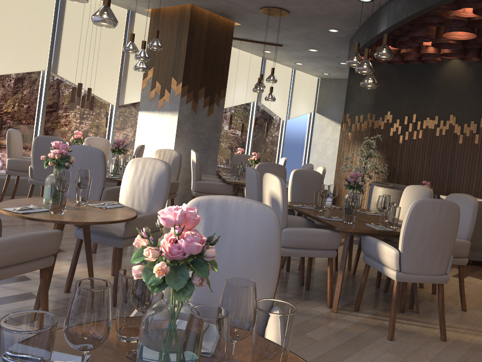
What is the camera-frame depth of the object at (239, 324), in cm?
107.5
